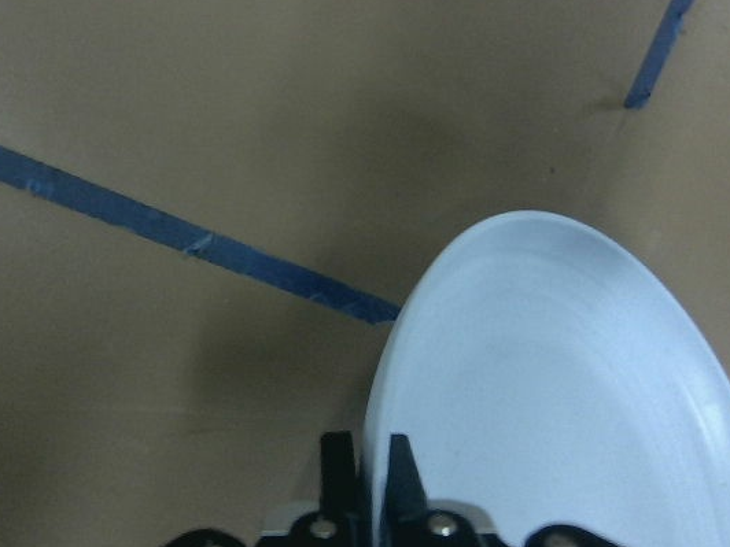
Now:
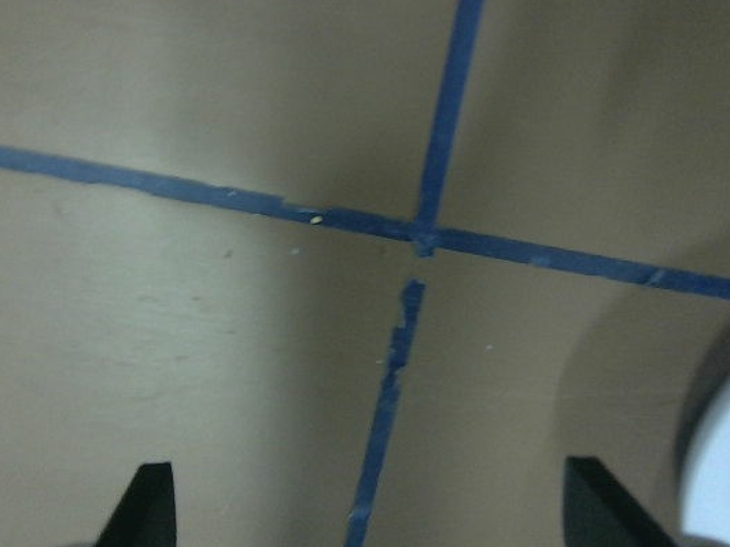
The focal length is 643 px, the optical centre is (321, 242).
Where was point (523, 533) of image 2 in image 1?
out of view
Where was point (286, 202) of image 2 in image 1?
out of view
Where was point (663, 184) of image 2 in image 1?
[213, 113]
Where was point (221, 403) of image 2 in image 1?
out of view
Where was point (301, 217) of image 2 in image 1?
out of view
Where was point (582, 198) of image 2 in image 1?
[103, 108]
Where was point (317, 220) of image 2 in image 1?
out of view
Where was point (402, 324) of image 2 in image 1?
out of view
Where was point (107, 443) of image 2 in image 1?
out of view
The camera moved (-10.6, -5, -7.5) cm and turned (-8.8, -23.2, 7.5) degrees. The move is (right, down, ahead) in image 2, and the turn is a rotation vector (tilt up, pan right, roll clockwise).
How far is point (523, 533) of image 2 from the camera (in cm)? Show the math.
Same point in image 1: out of view, so can't triangulate
Estimated depth: about 35.0 cm
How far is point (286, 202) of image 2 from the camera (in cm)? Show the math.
Same point in image 1: out of view, so can't triangulate
Estimated depth: about 28.4 cm
